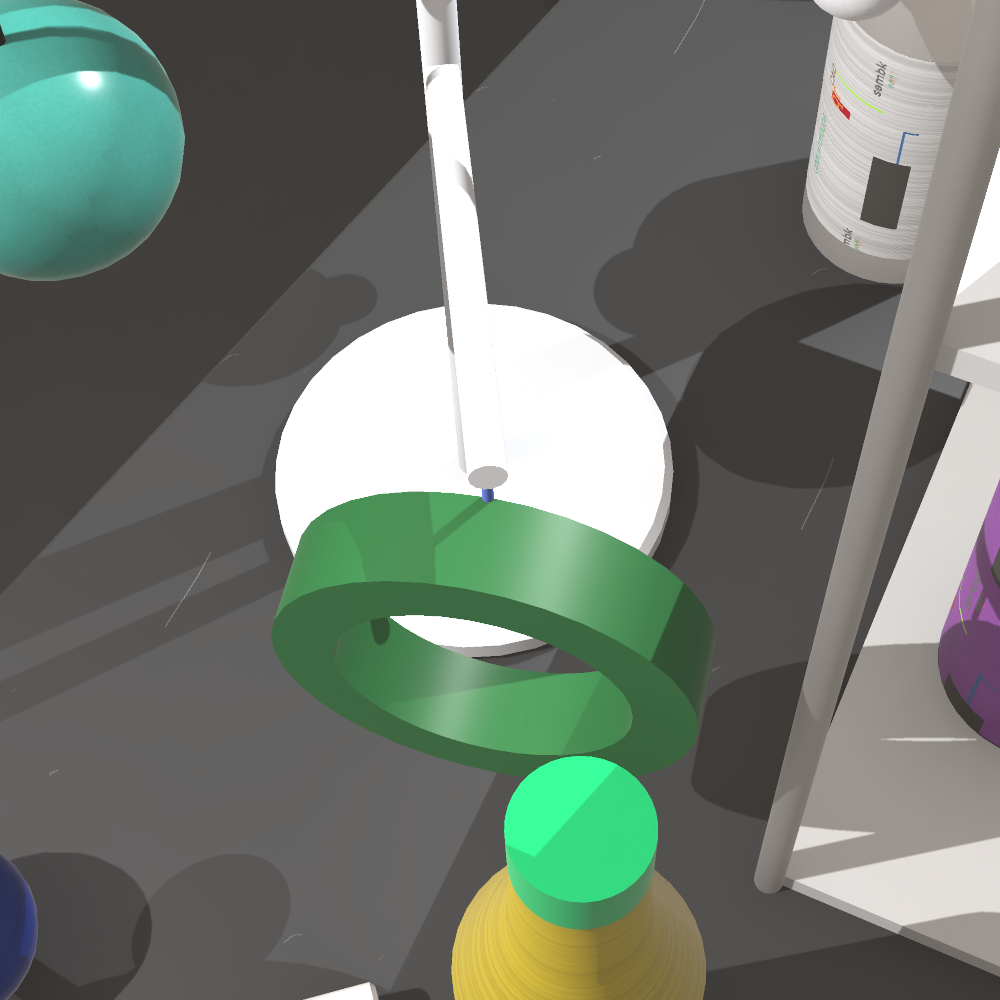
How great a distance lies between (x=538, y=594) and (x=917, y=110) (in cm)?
28.1

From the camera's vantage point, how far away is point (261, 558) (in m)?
0.678

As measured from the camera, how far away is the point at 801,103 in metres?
0.770

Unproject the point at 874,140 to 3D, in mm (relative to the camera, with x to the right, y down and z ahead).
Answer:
(126, -121, 665)

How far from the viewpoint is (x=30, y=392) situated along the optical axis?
1.663 m

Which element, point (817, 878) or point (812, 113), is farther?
point (812, 113)

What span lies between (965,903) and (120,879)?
10.34 inches

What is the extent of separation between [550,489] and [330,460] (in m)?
0.077

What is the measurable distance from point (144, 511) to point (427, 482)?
0.101m

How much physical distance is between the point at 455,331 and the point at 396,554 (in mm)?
53

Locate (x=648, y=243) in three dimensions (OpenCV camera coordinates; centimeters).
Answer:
(5.6, -9.6, 73.9)

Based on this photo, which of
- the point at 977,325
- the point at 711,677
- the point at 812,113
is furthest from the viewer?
the point at 812,113

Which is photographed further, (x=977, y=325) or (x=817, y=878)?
(x=817, y=878)

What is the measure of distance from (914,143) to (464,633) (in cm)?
22.2

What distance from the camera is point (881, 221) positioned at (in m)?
0.697

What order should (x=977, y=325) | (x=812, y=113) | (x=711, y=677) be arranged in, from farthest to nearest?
(x=812, y=113)
(x=711, y=677)
(x=977, y=325)

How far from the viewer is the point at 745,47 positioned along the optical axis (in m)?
0.785

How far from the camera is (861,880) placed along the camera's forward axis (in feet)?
1.989

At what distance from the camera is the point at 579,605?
0.445 m

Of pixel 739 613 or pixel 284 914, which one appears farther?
pixel 739 613

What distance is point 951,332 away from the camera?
0.355 meters

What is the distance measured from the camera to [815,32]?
78.8 centimetres

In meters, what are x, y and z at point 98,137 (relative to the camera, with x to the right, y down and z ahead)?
(-0.090, -0.081, 0.440)
